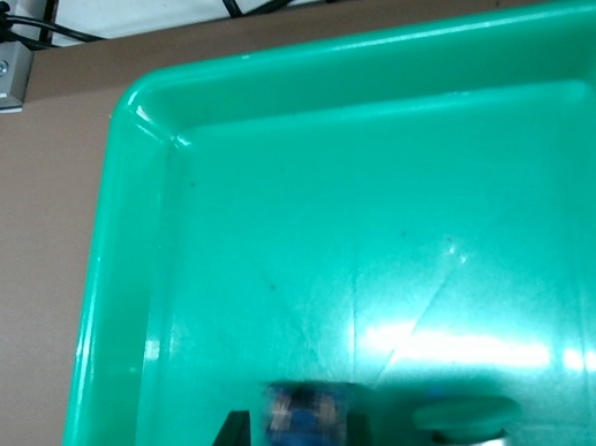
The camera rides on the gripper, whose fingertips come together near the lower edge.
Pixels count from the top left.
gripper-frame offset to the green tray @ column 420, row 209:
5.2 centimetres to the right, 8.6 centimetres up, 4.7 centimetres forward
horizontal and vertical fingertip correction for the green-capped button @ column 472, row 433:
5.9 centimetres to the right, 0.8 centimetres up
the blurred black-and-blue button @ column 303, row 443 offset from gripper (L/R):
0.3 centimetres to the right
